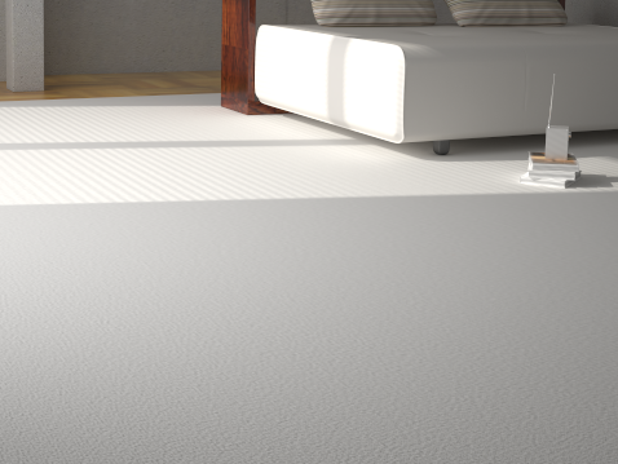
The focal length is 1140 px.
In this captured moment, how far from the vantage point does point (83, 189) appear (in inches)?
174

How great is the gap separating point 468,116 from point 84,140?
1846 mm

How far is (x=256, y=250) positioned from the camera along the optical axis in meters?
3.58

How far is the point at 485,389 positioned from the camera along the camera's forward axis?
249 centimetres

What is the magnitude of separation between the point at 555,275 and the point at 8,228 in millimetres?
1762

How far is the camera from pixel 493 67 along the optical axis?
206 inches

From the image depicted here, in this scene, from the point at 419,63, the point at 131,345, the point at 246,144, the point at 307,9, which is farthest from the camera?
the point at 307,9

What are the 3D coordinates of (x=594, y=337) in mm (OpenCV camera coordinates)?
(696, 256, 2835)

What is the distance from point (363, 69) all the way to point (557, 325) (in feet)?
8.51

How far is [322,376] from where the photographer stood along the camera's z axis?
2547 mm

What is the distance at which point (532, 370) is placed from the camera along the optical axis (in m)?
2.61

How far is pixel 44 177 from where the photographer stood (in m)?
4.61

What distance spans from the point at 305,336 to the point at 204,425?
57cm

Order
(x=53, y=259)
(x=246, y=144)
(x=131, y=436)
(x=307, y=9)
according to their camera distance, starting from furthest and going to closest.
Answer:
(x=307, y=9)
(x=246, y=144)
(x=53, y=259)
(x=131, y=436)

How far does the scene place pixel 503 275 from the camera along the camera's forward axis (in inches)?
132

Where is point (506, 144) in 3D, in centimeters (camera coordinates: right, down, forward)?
(98, -44, 568)

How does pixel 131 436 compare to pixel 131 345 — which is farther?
pixel 131 345

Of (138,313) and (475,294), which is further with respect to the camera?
(475,294)

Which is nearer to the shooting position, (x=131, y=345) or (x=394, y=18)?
(x=131, y=345)

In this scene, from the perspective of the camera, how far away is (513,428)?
230 centimetres

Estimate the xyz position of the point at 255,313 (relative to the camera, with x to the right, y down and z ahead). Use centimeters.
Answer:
(-14, 20, 297)

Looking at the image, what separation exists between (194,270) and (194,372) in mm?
813

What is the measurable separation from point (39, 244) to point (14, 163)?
142cm
